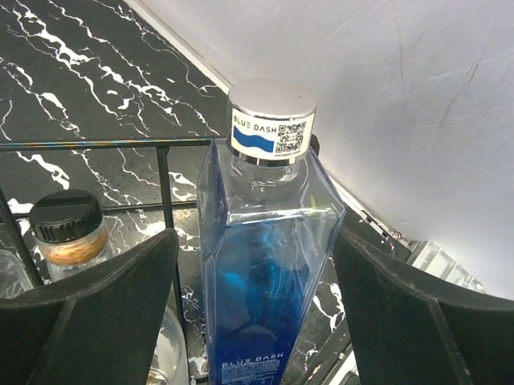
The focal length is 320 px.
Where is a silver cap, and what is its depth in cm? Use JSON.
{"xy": [271, 111], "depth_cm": 10.6}
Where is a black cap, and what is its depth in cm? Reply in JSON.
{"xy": [67, 216], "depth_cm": 13.5}
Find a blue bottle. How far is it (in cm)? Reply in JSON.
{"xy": [271, 208], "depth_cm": 12.2}
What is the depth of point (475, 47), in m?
0.179
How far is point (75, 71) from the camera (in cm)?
36.4
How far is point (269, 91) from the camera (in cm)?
11.6
